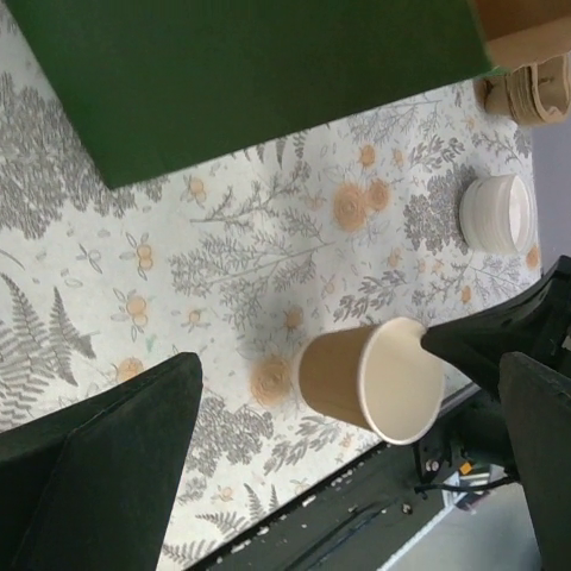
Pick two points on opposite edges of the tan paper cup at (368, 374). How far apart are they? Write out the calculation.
Real span ≈ 7.6 cm
Endpoints: (359, 329), (383, 439)
Span in the image = √((383 − 359)² + (439 − 329)²) = 113 px
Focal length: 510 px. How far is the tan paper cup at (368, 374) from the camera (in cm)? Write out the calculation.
Distance from the camera = focal length × real span ÷ span in the image = 510 × 7.6 ÷ 113 = 34.3 cm
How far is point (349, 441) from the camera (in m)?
0.486
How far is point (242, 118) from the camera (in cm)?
20.9
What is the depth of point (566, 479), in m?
0.101
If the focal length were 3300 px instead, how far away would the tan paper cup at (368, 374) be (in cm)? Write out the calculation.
Distance from the camera = focal length × real span ÷ span in the image = 3300 × 7.6 ÷ 113 = 221.9 cm
